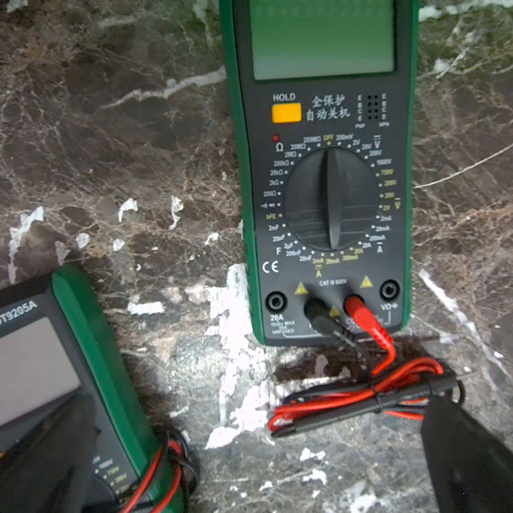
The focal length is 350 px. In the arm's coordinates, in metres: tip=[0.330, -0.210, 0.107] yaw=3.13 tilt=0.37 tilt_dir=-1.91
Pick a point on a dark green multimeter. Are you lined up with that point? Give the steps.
Dark green multimeter: at (327, 140)
Where the gripper would land: (237, 296)
Gap right in the picture ~ 0.039 m
Gap up in the picture ~ 0.074 m
Picture right, in the arm's axes = (cos(yaw), sin(yaw)) = (cos(3.13), sin(3.13)) = (-1.000, 0.012)
Picture up, in the arm's axes = (-sin(yaw), cos(yaw)) = (-0.012, -1.000)
Move = gap right * picture right + gap up * picture up = 0.039 * (-1.000, 0.012) + 0.074 * (-0.012, -1.000) = (-0.040, -0.074) m
New position = tip + move = (0.330, -0.210) + (-0.040, -0.074) = (0.290, -0.284) m
Distance to move = sqrt((-0.040)**2 + (-0.074)**2) = 0.084 m
Lined up (within 0.02 m)? 0.084 >= 0.02, so no
